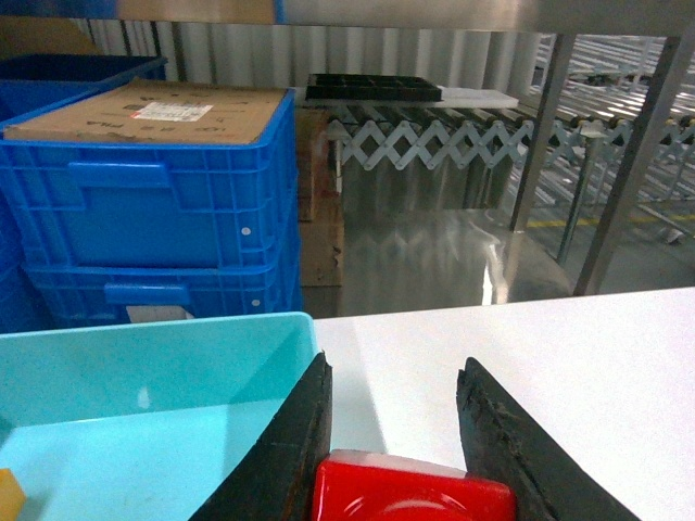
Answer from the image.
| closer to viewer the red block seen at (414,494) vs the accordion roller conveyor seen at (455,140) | red block |
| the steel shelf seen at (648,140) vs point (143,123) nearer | point (143,123) |
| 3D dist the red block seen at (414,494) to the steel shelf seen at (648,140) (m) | 1.076 |
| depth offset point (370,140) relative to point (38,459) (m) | 1.097 |
